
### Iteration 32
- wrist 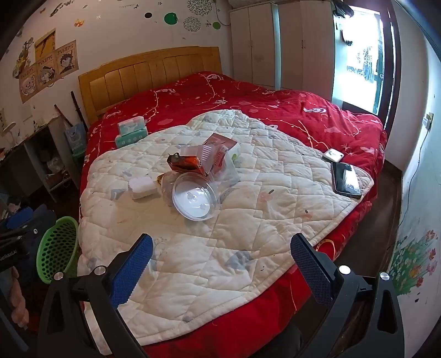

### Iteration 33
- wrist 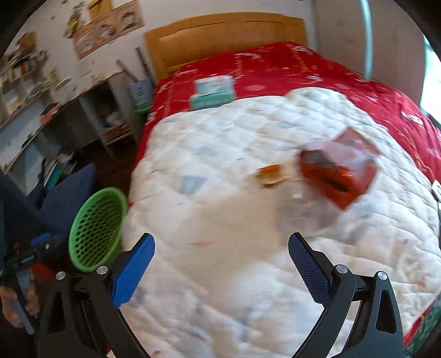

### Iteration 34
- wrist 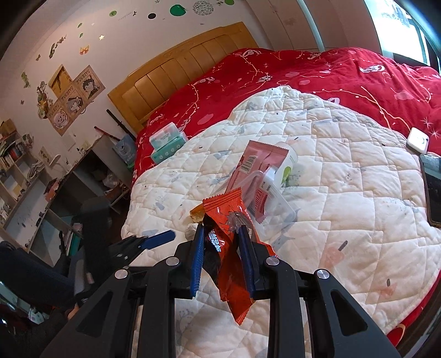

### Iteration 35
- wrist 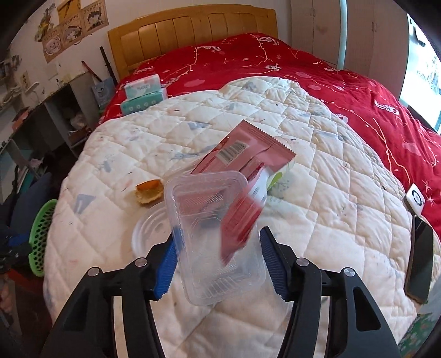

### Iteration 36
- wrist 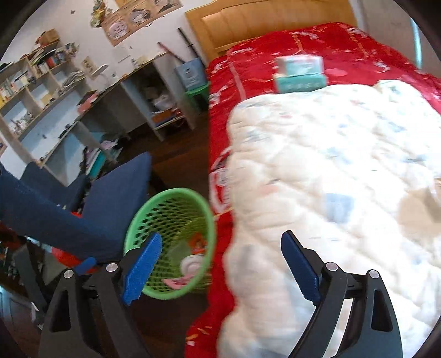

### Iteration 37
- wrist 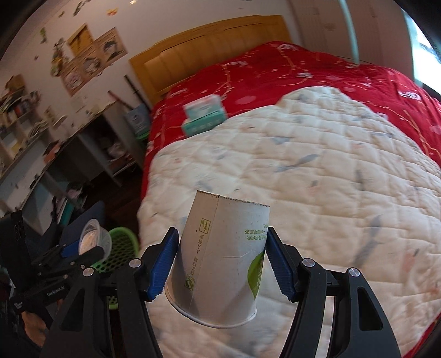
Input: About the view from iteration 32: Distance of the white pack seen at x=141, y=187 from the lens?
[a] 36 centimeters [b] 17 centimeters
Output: a
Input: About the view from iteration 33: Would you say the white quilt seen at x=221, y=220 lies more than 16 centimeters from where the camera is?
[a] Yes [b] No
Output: a
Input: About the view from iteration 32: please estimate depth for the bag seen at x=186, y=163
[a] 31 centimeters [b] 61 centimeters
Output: a
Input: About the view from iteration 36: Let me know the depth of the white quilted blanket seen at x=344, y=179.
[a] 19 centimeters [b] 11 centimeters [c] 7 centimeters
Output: a
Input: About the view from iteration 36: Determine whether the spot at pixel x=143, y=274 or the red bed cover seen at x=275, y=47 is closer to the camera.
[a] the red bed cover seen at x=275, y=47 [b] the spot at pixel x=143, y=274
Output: b
